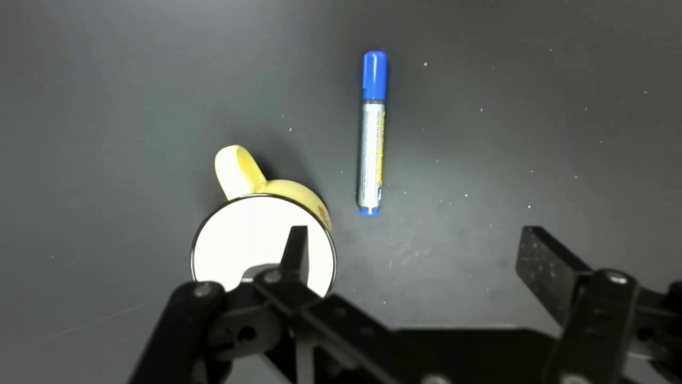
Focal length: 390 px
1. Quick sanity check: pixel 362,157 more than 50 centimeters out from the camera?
Nope.
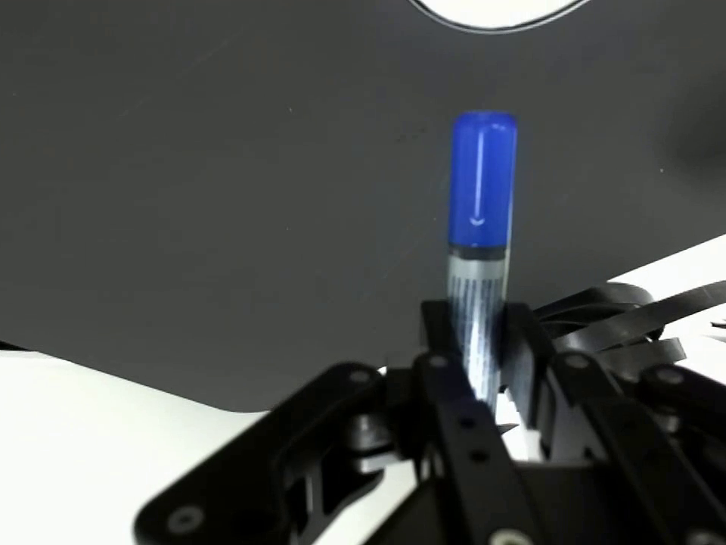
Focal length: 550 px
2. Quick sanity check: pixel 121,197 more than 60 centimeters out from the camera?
Nope.
